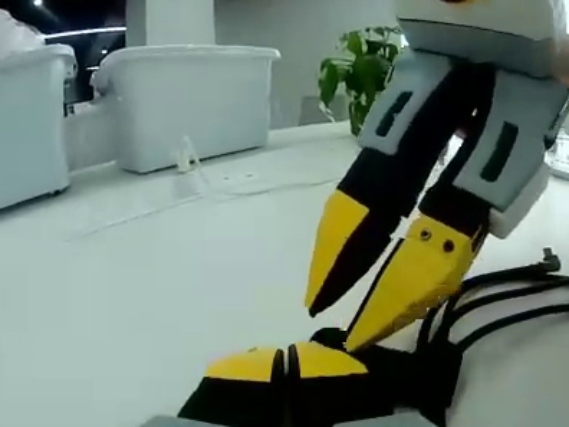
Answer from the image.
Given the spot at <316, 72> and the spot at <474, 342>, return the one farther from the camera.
the spot at <316, 72>
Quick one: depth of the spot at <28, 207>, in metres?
approx. 0.387 metres
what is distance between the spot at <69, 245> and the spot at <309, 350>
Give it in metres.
approx. 0.271 metres
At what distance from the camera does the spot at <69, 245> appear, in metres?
approx. 0.248 metres
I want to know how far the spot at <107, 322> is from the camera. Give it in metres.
approx. 0.147 metres
